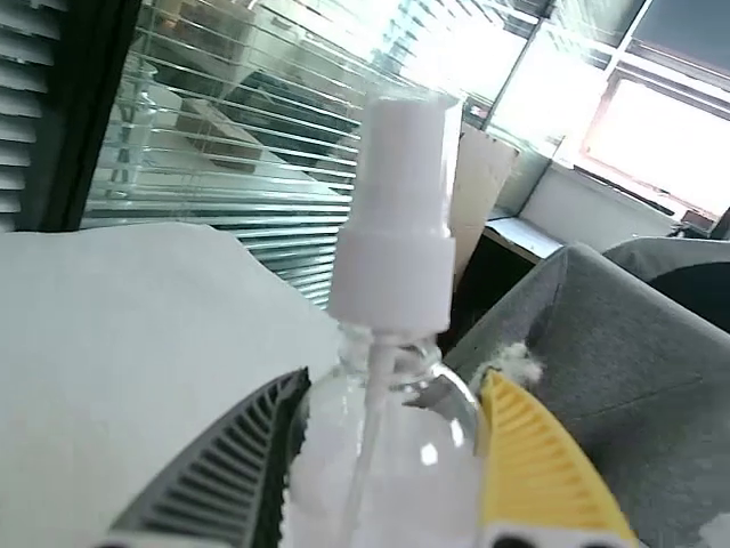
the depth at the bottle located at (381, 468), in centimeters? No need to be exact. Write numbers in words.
Nine centimetres.

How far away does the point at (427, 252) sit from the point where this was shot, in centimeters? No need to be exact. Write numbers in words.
Nine centimetres.

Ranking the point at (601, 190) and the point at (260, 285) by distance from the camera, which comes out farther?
The point at (601, 190).

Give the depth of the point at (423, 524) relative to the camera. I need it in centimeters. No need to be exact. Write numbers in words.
Nine centimetres.

